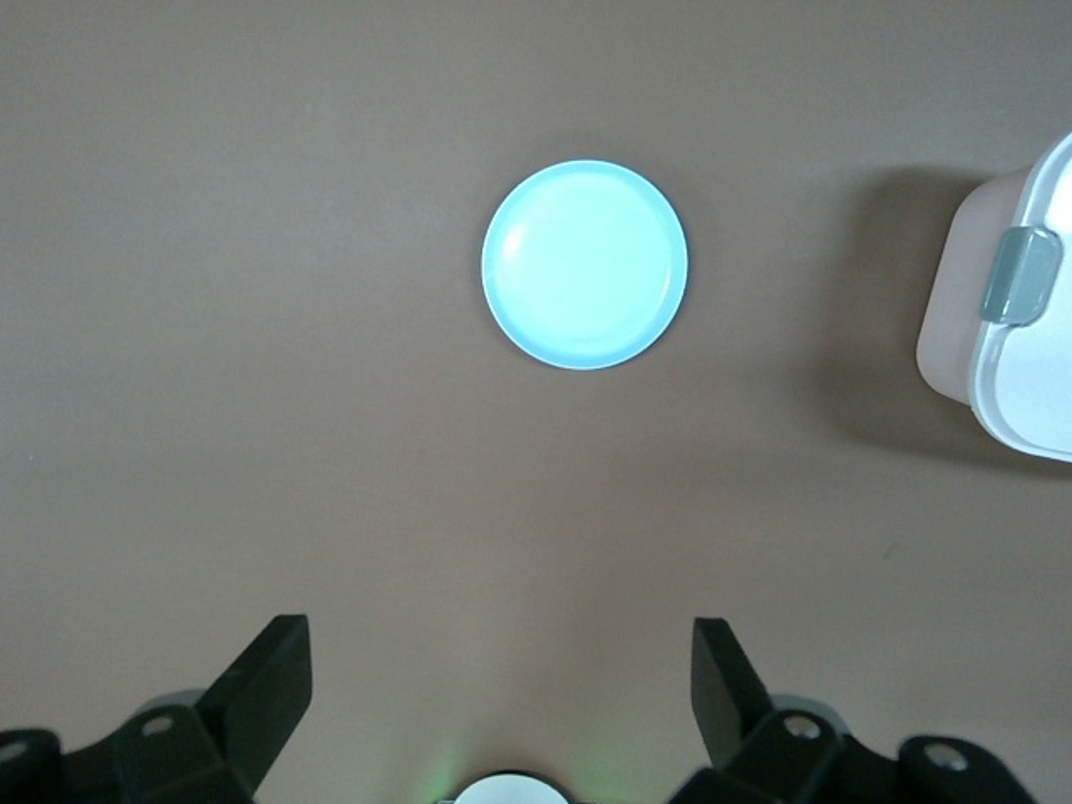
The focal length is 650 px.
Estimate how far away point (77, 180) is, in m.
0.612
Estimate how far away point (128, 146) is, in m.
0.603
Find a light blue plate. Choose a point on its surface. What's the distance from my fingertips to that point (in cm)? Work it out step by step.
Where the fingertips would meet: pixel (500, 654), depth ≈ 16.4 cm
Light blue plate: pixel (587, 255), depth ≈ 59.6 cm
Forward = object depth − fingertip depth = 59.6 − 16.4 = 43.2 cm
Right of the fingertips ≈ 5.2 cm
Down from the fingertips ≈ -20.3 cm
Straight-line distance = √(forward² + right² + down²) = √(43.2² + 5.2² + (-20.3)²) = 48.0 cm
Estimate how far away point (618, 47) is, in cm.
56.7
